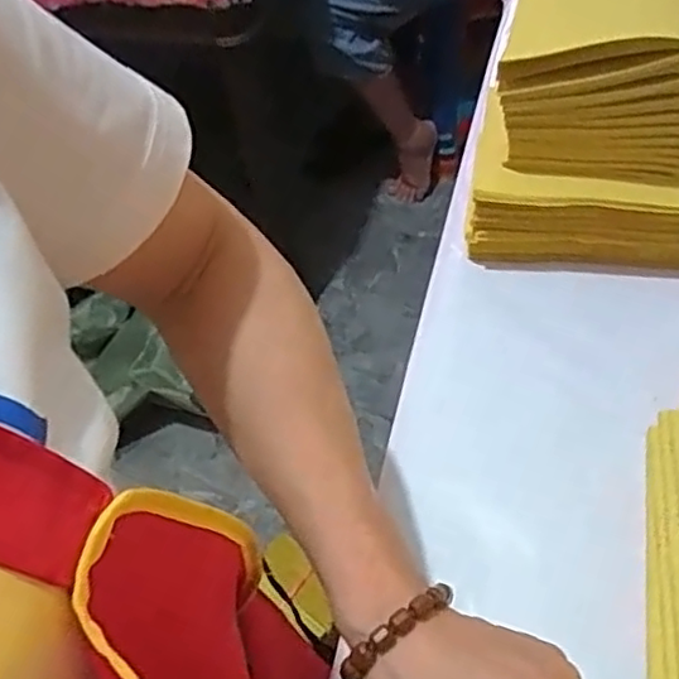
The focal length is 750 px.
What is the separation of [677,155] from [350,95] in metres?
1.230

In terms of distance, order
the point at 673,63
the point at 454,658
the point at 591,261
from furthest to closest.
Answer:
the point at 591,261, the point at 673,63, the point at 454,658

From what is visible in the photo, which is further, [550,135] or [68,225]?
[550,135]

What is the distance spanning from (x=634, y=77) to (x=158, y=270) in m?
0.290

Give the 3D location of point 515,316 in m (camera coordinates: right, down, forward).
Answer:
(0.126, -0.016, 0.515)

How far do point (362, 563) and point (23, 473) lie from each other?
15.9 cm

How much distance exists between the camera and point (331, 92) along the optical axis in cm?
159.3

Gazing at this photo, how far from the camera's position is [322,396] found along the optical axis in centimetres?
33.4

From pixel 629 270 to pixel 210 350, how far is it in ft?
1.061

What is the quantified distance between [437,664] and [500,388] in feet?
0.931

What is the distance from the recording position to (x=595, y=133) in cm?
46.2

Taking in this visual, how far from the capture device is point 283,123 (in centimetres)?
164.4

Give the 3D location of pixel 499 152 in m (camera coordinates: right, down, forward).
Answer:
(0.111, -0.127, 0.499)

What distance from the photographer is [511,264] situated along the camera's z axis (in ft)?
1.774

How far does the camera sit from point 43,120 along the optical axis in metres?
0.254

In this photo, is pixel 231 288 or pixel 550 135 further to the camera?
pixel 550 135

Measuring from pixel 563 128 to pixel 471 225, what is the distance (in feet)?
0.306

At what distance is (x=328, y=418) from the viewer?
1.080 ft

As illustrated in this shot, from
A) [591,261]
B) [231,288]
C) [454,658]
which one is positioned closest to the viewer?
[454,658]

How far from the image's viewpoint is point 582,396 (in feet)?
1.635

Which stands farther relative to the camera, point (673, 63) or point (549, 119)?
point (549, 119)

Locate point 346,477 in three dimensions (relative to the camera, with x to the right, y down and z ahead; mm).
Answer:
(5, 58, 315)

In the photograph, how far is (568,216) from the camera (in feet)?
1.629
